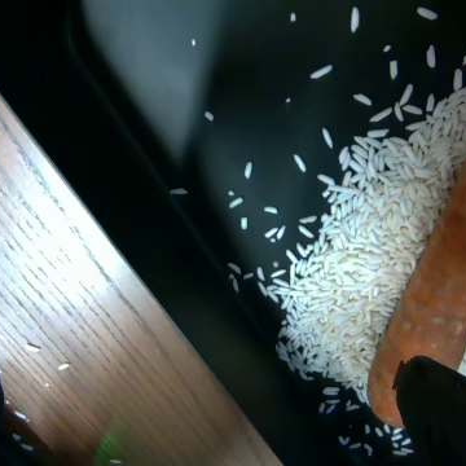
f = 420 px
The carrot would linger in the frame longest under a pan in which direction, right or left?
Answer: right
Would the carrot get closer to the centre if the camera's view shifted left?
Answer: no
